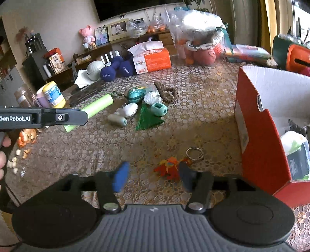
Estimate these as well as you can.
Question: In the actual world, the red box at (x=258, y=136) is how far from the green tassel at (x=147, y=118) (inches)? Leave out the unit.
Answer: 8.7

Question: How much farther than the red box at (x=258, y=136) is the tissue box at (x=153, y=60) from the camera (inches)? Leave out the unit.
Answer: 12.8

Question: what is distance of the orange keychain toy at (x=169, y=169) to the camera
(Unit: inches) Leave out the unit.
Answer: 8.0

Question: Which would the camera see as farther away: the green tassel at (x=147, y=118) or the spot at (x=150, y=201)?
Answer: green tassel at (x=147, y=118)

